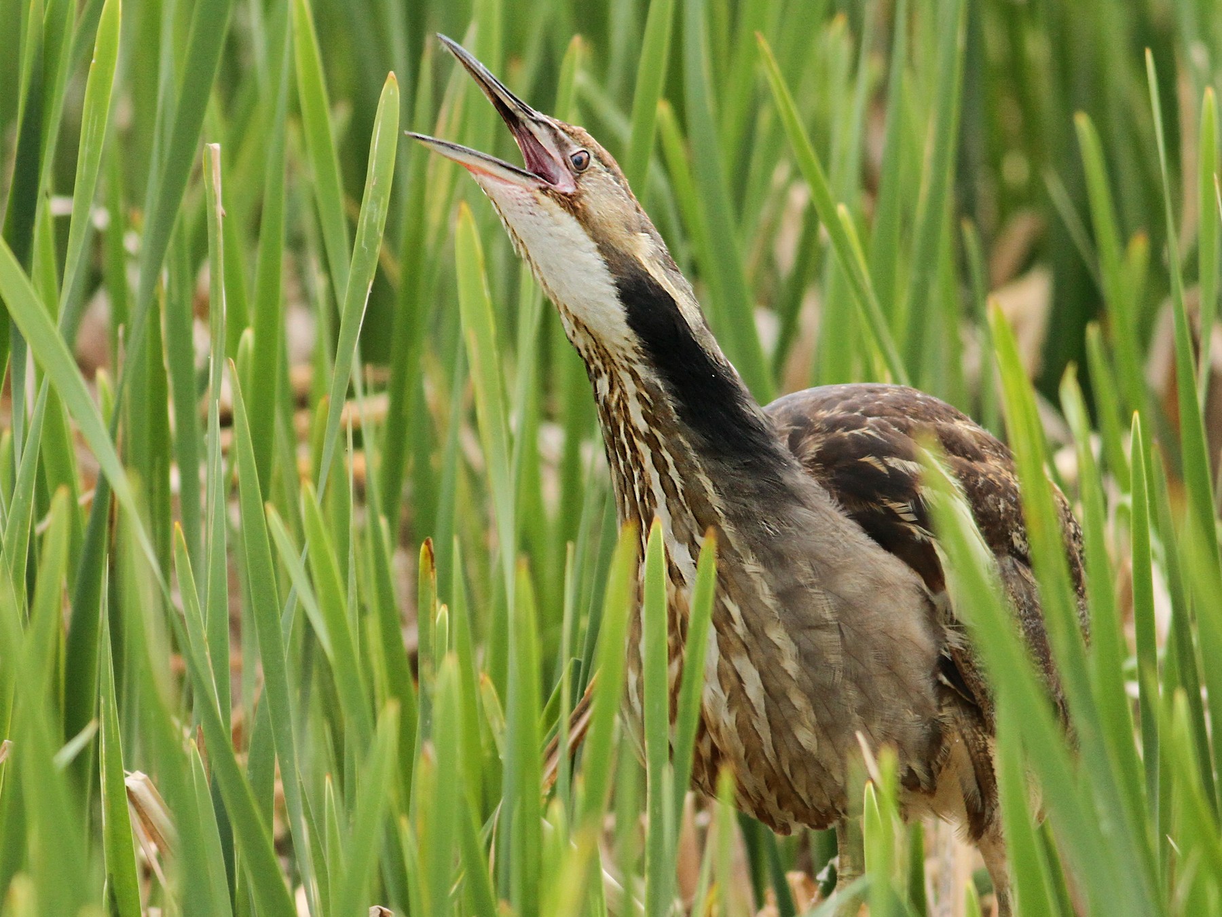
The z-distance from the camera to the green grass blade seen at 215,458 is 1278mm.
